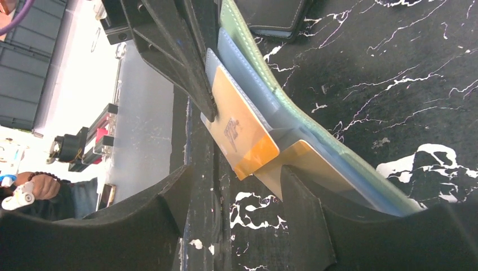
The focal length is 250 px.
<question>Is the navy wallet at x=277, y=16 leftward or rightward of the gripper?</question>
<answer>right</answer>
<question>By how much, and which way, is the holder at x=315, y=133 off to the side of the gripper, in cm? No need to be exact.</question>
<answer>right by 4 centimetres</answer>
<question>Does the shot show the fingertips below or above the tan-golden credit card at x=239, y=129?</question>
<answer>below</answer>
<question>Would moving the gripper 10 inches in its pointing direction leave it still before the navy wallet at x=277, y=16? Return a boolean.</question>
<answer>false</answer>
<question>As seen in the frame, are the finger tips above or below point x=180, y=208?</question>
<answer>above</answer>
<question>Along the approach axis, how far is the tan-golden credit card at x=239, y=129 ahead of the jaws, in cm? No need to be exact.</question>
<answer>1 centimetre</answer>
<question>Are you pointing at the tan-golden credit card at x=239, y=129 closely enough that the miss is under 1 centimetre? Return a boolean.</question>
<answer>false</answer>
